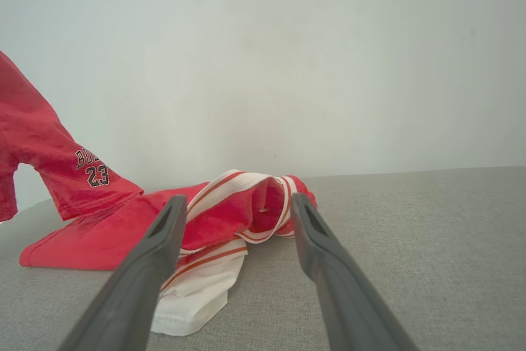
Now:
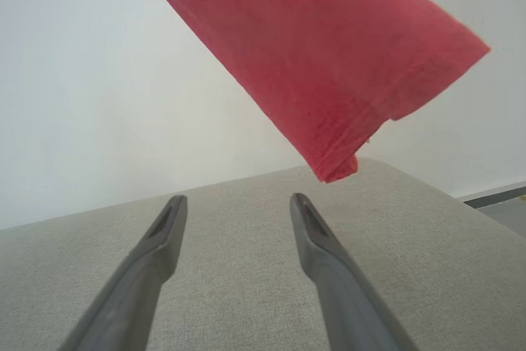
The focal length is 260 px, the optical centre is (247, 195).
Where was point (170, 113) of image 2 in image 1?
[291, 90]
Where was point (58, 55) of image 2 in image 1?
[187, 23]
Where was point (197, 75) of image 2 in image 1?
[331, 46]
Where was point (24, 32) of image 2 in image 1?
out of view
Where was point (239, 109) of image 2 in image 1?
[375, 90]
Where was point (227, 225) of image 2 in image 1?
[368, 240]
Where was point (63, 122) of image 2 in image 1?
[183, 93]
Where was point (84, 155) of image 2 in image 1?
[197, 130]
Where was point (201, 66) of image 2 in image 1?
[338, 35]
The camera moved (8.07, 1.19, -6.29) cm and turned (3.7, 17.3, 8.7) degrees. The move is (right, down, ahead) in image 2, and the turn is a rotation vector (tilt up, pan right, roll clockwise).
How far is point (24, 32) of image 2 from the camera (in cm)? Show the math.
Same point in image 1: out of view, so can't triangulate
Depth ≈ 54.4 cm
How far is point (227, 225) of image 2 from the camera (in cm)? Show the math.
Same point in image 1: (368, 240)
Lens distortion: small
Corrected for the turn = (368, 240) rotated by (-3.7, -17.3, -8.7) degrees = (289, 241)
Shift in x = 289 - 227 = 62 px
Pixels from centre = 289 - 247 = 42 px
Depth = (focal length · move right - pixels from centre · move ahead) / shift = (260 · 8.07 - 42 · (-6.29)) / 62 = (2098.2 - (-264.18)) / 62 = 2362.38 / 62 = 38.1 cm
